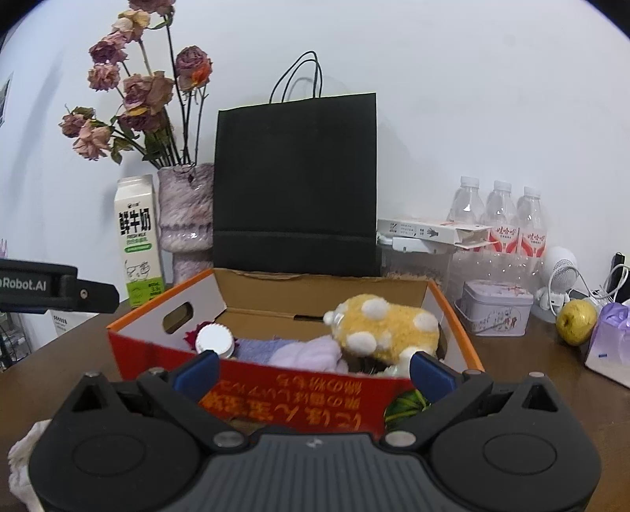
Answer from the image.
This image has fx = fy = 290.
Question: From this vantage point, how far off is the cardboard box at pixel (299, 398)? I need it in millimetres.
Answer: 200 mm

Question: Tell me how far it is between the spot at pixel (257, 186) and the spot at pixel (160, 144). I need it in millimetres.
Answer: 201 mm

Question: Depth estimate for the spot at pixel (153, 274), please. I need it in millimetres.
Answer: 462 mm

Question: Determine whether the spot at pixel (160, 128) or the spot at pixel (433, 217) is closer to the camera.
Answer: the spot at pixel (160, 128)

Question: Give the depth of the spot at pixel (358, 276) relative to the camera. I need it in millimetres.
Answer: 405 mm

Question: Give the 3D distance separating the cardboard box at pixel (299, 398) and the spot at pixel (433, 217). I need it in millimetres.
Answer: 398 mm

